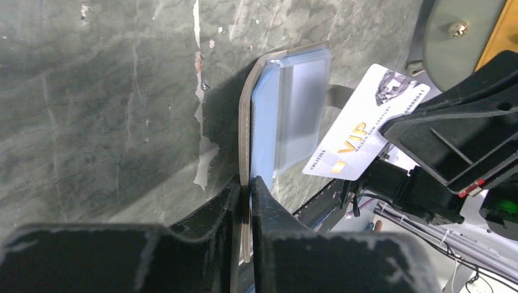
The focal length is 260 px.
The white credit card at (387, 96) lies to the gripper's right.
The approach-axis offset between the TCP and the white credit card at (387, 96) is 0.051 m.
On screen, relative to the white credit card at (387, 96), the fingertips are lower.
